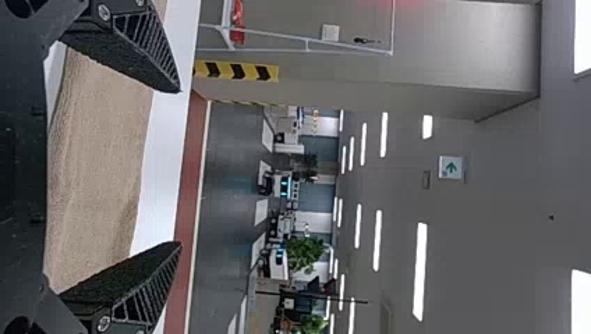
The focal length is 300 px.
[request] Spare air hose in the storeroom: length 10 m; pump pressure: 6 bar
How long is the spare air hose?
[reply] 10 m
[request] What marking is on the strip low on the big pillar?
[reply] Yellow and black hazard stripes
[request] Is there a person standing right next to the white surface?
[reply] No, nobody is standing next to it.
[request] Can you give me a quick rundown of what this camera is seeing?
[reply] The view is turned sideways, with two black ribbed gripper fingers over a tan cloth on a white surface. Beyond that is a large indoor space with a grey floor, desks, and some green plants. Rows of bright lights run along the ceiling.
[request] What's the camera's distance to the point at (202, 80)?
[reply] 2.38 m from the camera.
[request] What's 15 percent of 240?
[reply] 15 percent of 240 is 36.
